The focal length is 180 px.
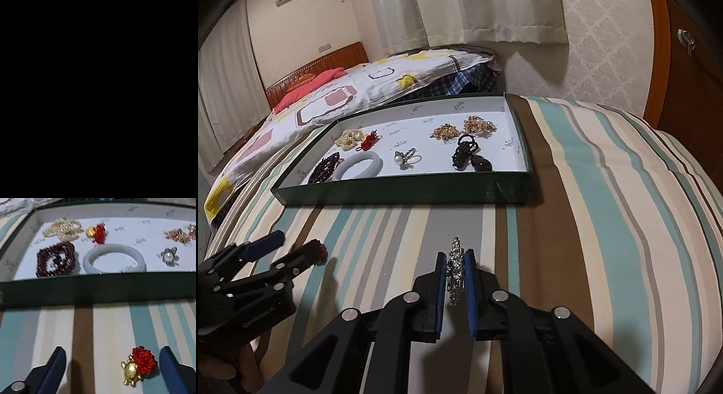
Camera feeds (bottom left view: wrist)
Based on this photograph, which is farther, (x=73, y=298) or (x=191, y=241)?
(x=191, y=241)

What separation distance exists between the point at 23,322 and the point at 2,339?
2.5 cm

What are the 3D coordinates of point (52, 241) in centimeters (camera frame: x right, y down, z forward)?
(-6.7, -8.1, 25.7)

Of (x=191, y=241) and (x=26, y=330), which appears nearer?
(x=26, y=330)

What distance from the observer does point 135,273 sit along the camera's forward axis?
0.463 feet

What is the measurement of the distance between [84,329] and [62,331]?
0.018 metres

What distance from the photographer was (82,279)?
14.4 cm

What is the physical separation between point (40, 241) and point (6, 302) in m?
0.131

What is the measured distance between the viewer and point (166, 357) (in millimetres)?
102

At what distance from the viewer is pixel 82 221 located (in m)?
0.301

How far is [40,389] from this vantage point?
0.072 m

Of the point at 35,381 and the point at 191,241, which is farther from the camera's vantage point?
the point at 191,241

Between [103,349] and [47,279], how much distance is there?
0.231 feet

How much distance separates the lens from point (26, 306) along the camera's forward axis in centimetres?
16.7

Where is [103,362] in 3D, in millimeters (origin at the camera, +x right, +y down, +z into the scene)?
(4, 49, 129)

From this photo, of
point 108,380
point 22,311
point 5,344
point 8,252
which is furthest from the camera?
point 8,252

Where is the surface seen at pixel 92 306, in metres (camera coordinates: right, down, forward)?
(-0.005, 0.010, 0.166)

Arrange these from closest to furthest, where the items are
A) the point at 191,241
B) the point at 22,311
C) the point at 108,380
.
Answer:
the point at 108,380, the point at 22,311, the point at 191,241

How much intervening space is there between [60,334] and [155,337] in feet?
0.259

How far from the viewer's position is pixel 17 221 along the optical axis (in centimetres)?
33.9

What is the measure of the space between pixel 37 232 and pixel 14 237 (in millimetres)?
68

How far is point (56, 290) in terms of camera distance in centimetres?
15.3

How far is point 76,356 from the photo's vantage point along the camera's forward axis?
0.133 meters
